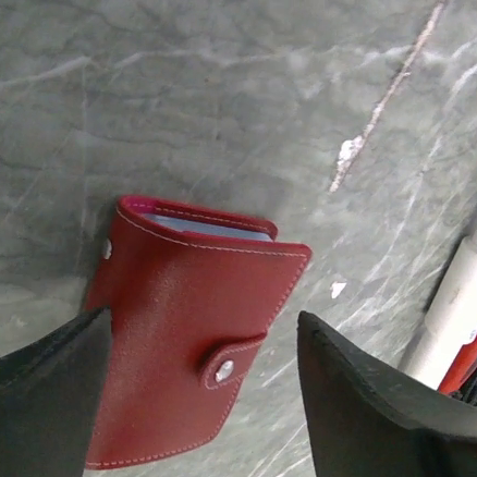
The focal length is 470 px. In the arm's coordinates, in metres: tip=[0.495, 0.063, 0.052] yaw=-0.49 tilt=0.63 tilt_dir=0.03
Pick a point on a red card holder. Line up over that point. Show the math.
Red card holder: at (186, 295)
Spot straight below the gripper: (189, 304)
Gap right in the picture ≈ -0.001 m
Gap up in the picture ≈ 0.003 m
Picture right, in the arm's axes = (cos(yaw), sin(yaw)) = (cos(-0.49), sin(-0.49)) = (0.882, -0.471)
Picture up, in the arm's axes = (-sin(yaw), cos(yaw)) = (0.471, 0.882)
Move = gap right × picture right + gap up × picture up = -0.001 × (0.882, -0.471) + 0.003 × (0.471, 0.882) = (0.001, 0.003) m
New position = tip + move = (0.495, 0.063) + (0.001, 0.003) = (0.496, 0.066) m
Length of the move = √(0.001² + 0.003²) = 0.003 m
Already lined up (within 0.02 m)? 0.003 < 0.02, so yes
